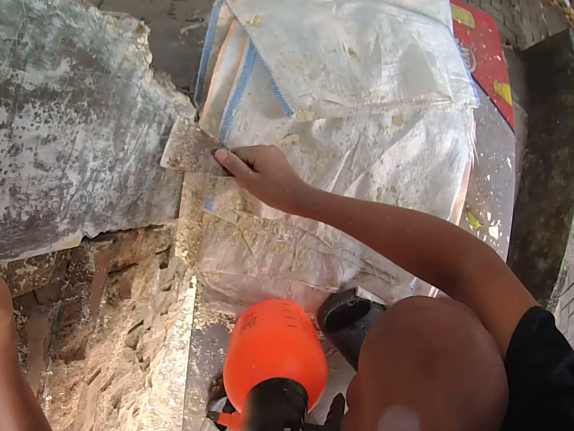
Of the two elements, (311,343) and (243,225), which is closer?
(311,343)

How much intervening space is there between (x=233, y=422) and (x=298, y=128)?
419 mm

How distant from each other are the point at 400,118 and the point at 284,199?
0.256 m

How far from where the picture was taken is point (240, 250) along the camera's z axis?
52.7 cm

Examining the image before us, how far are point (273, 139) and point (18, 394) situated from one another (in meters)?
0.470

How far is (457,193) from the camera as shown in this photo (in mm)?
504

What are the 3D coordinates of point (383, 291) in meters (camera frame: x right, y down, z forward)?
(0.174, 0.126, 0.519)

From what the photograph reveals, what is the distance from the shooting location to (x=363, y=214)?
13.93 inches

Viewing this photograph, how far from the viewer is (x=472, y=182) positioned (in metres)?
0.554

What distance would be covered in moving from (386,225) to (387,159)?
20.2cm

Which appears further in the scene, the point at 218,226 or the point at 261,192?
the point at 218,226

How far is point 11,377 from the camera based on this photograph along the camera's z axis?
123 mm

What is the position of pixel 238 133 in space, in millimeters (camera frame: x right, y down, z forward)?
(-70, -126, 462)

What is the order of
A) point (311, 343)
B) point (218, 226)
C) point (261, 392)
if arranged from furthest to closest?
point (218, 226)
point (311, 343)
point (261, 392)

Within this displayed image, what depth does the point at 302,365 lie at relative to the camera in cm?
36.0

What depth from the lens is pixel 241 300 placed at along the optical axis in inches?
21.09

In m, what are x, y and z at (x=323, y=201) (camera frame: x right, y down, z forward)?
(0.045, -0.017, 0.382)

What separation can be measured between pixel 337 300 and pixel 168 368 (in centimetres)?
99.6

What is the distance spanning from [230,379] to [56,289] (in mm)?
240

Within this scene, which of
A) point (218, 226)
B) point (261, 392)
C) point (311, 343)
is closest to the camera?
point (261, 392)

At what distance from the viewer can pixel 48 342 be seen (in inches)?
10.56

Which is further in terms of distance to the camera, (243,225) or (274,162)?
(243,225)

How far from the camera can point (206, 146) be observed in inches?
15.63
